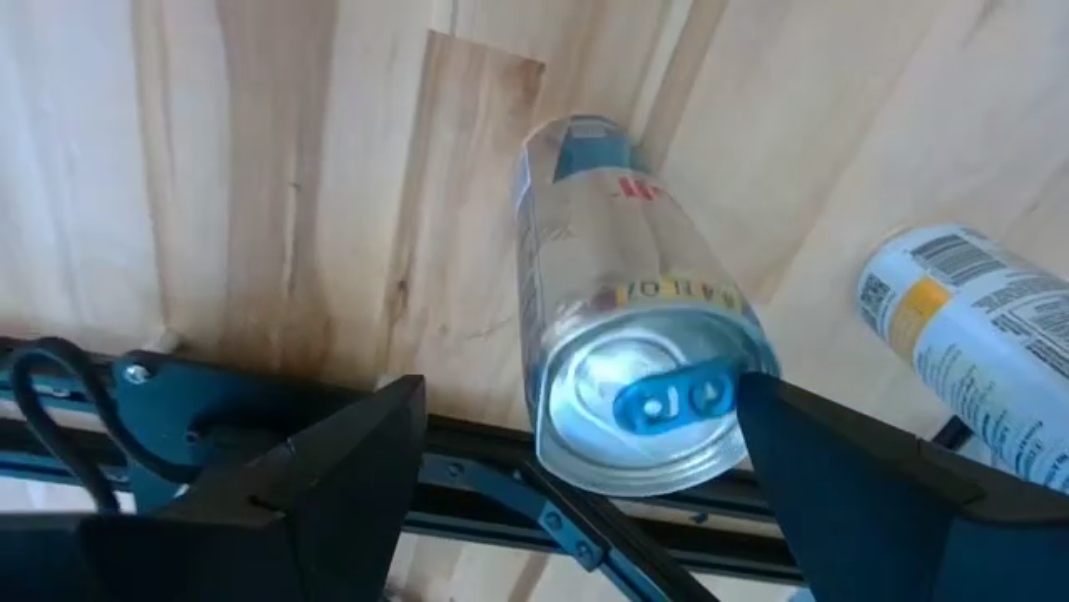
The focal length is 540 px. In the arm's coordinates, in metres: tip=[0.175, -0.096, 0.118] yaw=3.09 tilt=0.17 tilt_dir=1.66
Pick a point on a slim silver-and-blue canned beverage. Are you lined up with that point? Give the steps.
Slim silver-and-blue canned beverage: pixel (627, 318)
Spot straight below the gripper: (588, 400)
Gap right in the image: about 0.007 m
Gap up in the image: about 0.018 m
Image right, in the arm's axes = (cos(yaw), sin(yaw)) = (cos(3.09), sin(3.09)) = (-0.999, 0.052)
Image up, in the arm's axes = (-sin(yaw), cos(yaw)) = (-0.052, -0.999)
Move = gap right * image right + gap up * image up = 0.007 * (-0.999, 0.052) + 0.018 * (-0.052, -0.999) = (-0.008, -0.018) m
Target = tip + move = (0.175, -0.096) + (-0.008, -0.018) = (0.167, -0.114) m
Length of the move = sqrt((-0.008)^2 + (-0.018)^2) = 0.01970 m
Lined up (within 0.02 m)? 0.01970 < 0.02, so yes
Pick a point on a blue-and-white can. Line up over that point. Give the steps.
Blue-and-white can: pixel (969, 335)
Spot straight below the gripper: (588, 400)
Gap right in the image: about 0.145 m
Gap up in the image: about -0.034 m (measured in the arm's xy plane; from this camera angle, the point appears above the landing spot)
Image right, in the arm's axes = (cos(yaw), sin(yaw)) = (cos(3.09), sin(3.09)) = (-0.999, 0.052)
Image up, in the arm's axes = (-sin(yaw), cos(yaw)) = (-0.052, -0.999)
Move = gap right * image right + gap up * image up = 0.145 * (-0.999, 0.052) + (-0.034) * (-0.052, -0.999) = (-0.143, 0.042) m
Target = tip + move = (0.175, -0.096) + (-0.143, 0.042) = (0.032, -0.054) m
Length of the move = sqrt((-0.143)^2 + 0.042^2) = 0.149 m
Lined up before moving (within 0.02 m)? 0.149 >= 0.02, so no
